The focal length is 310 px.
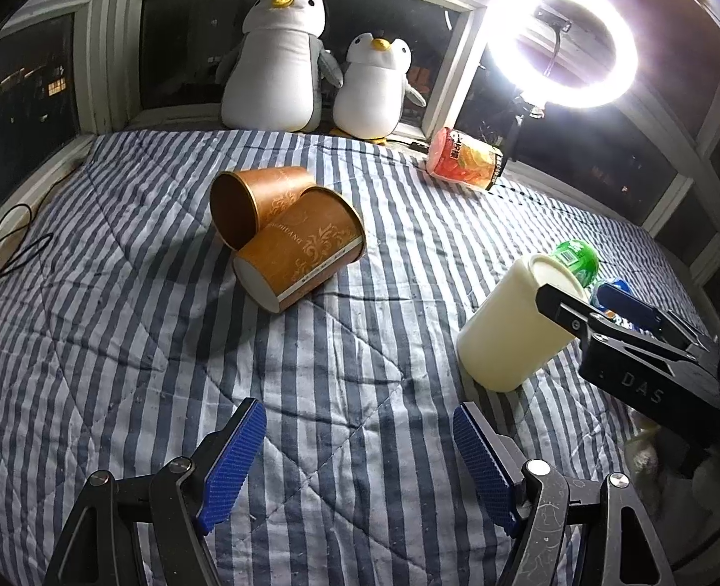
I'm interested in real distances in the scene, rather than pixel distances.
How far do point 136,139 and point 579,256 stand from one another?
0.676 m

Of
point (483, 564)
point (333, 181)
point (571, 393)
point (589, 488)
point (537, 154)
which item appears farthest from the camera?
point (537, 154)

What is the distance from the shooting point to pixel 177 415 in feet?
0.526

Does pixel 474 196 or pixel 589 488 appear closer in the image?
pixel 589 488

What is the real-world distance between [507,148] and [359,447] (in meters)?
0.572

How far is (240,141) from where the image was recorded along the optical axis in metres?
0.404

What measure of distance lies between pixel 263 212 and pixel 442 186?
0.305 metres

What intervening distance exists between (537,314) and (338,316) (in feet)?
0.481

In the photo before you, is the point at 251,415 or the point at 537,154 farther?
the point at 537,154

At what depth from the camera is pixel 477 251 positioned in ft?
1.133

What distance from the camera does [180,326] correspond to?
20.3 cm

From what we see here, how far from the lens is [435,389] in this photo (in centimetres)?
21.6

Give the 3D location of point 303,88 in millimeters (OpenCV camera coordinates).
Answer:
(-90, -333, 415)

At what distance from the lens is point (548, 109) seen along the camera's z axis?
531 millimetres

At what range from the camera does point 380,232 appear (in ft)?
1.062

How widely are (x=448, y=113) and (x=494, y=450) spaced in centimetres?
62.1

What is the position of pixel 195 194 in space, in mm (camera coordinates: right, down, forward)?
(-190, -119, 310)

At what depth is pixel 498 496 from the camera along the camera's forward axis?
0.067m

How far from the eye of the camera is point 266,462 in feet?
0.516

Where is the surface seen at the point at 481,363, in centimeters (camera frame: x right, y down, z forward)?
(9.4, 5.3, 22.0)

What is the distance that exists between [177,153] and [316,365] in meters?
0.388

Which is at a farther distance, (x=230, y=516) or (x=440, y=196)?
(x=440, y=196)

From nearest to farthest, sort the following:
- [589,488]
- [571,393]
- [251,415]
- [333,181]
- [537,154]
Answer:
[589,488]
[251,415]
[571,393]
[333,181]
[537,154]
